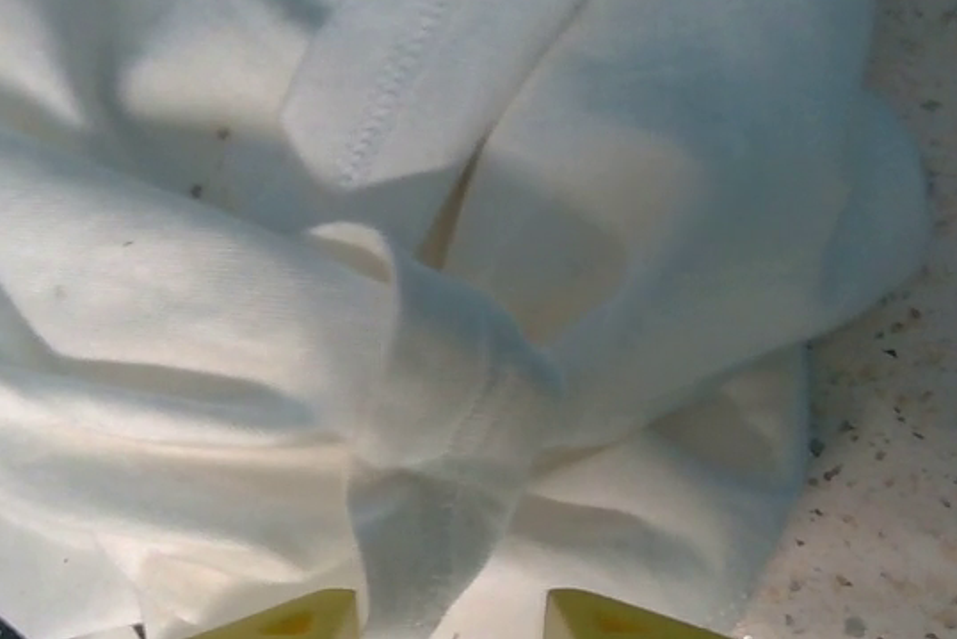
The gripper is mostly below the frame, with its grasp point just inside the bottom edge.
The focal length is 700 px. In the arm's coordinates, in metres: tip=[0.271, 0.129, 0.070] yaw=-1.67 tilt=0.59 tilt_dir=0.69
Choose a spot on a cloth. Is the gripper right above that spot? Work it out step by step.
Cloth: at (399, 267)
Where the gripper would land: (560, 522)
Gap right in the image ≈ -0.008 m
Gap up in the image ≈ 0.047 m
Image right, in the arm's axes = (cos(yaw), sin(yaw)) = (cos(-1.67), sin(-1.67)) = (-0.099, -0.995)
Image up, in the arm's axes = (-sin(yaw), cos(yaw)) = (0.995, -0.099)
Move = gap right × image right + gap up × image up = -0.008 × (-0.099, -0.995) + 0.047 × (0.995, -0.099) = (0.048, 0.003) m
Goal = tip + move = (0.271, 0.129) + (0.048, 0.003) = (0.319, 0.132) m
Length of the move = √(0.048² + 0.003²) = 0.048 m
Lined up (within 0.02 m)? 0.048 ≥ 0.02, so no
